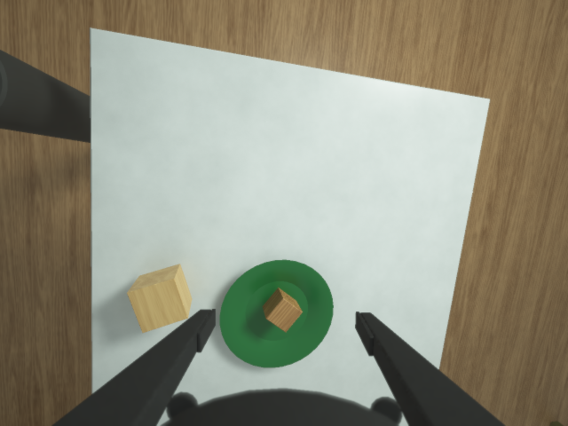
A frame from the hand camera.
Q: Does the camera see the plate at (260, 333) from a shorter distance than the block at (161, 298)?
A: Nope.
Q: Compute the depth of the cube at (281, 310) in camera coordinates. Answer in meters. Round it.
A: 0.39
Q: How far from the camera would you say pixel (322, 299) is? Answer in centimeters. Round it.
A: 43
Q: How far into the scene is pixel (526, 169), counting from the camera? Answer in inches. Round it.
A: 61
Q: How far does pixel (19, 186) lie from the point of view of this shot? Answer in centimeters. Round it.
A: 108
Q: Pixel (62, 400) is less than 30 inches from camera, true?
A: Nope.
